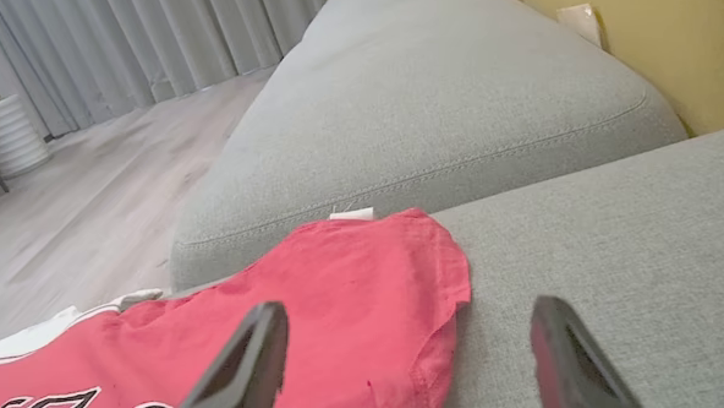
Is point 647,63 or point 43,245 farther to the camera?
point 43,245

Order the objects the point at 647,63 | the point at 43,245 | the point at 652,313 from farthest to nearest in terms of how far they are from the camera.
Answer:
the point at 43,245 > the point at 647,63 > the point at 652,313

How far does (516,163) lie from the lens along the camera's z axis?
57.3cm

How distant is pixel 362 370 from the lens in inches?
9.74

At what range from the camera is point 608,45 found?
0.833m

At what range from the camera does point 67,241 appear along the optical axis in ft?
6.426

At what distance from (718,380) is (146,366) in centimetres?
27.0

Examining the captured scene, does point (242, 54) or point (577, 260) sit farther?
point (242, 54)

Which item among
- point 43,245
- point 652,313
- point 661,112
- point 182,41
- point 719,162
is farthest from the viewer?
point 182,41

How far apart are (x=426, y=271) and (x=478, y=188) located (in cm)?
28.8

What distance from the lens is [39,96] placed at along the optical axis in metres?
3.946

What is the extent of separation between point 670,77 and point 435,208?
0.945ft

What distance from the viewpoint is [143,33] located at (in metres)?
3.765

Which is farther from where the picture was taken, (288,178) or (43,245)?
(43,245)

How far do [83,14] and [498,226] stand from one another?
3.940 m

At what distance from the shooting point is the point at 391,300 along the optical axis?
11.29 inches

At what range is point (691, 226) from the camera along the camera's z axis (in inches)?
11.30

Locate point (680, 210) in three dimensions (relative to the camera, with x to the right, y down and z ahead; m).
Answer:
(0.166, 0.003, 0.304)

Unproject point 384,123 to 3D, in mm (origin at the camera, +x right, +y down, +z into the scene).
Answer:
(26, -87, 673)

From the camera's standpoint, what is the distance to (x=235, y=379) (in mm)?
88

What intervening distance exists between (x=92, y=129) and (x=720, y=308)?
4.057m

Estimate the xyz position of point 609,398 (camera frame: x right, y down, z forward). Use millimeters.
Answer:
(35, 28, 82)

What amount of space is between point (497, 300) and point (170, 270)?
0.466 meters
